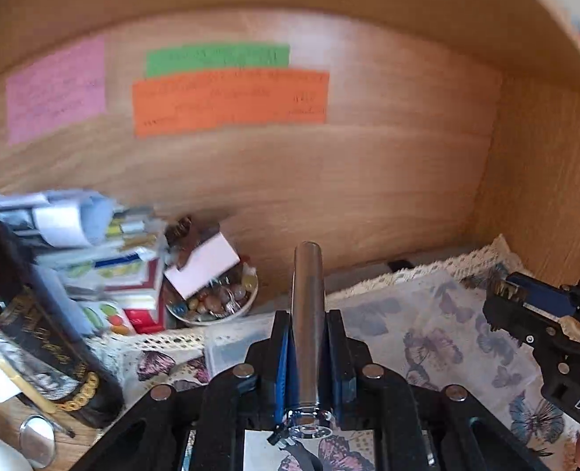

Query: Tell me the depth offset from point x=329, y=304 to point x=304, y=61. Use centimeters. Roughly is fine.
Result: Just about -7 cm.
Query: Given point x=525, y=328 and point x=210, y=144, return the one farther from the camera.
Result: The farther one is point x=210, y=144.
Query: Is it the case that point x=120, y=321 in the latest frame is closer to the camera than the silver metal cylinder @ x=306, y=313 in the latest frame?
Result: No.
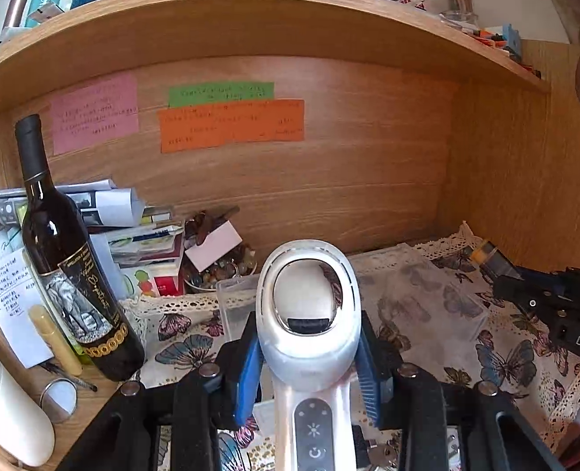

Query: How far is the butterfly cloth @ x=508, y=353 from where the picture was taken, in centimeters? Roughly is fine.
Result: Approximately 24 cm.
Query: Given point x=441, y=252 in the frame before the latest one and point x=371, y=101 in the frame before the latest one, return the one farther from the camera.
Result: Point x=441, y=252 in the frame before the latest one, it's more distant.
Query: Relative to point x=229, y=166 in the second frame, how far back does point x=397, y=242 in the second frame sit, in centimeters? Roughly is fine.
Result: I'd say 16 cm.
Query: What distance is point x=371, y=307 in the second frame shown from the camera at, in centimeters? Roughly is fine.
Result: About 35 cm.
